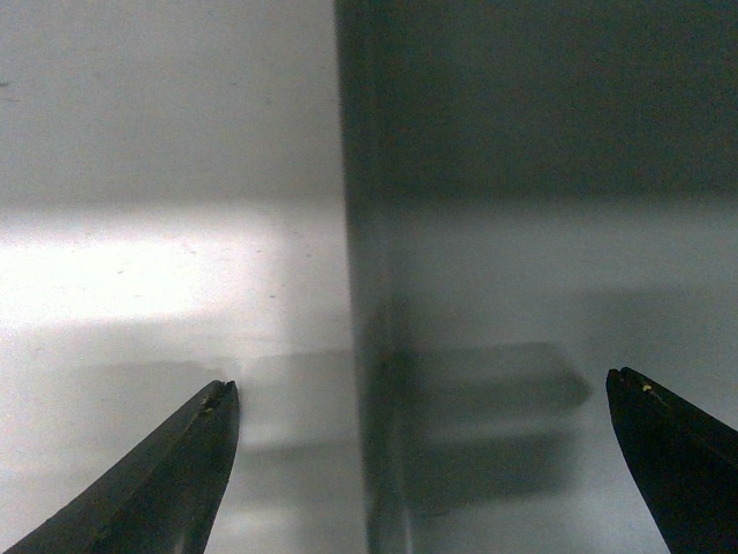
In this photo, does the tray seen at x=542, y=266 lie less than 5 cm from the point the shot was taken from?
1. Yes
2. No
2
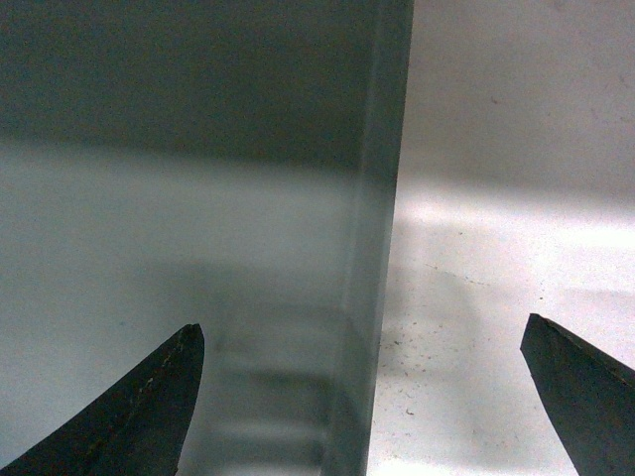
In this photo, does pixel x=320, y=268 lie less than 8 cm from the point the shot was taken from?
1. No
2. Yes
1
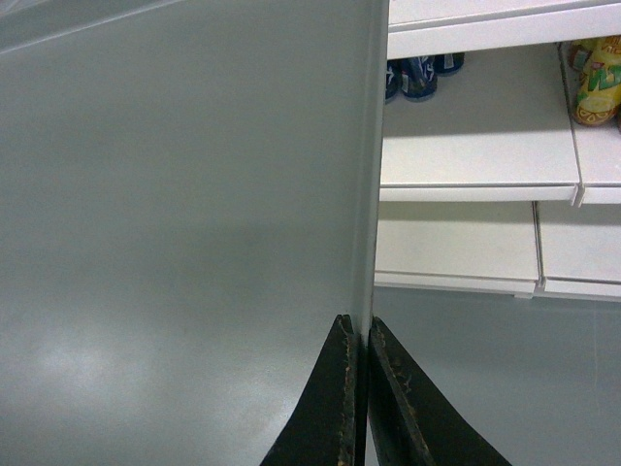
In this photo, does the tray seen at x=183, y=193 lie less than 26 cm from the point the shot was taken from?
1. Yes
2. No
1
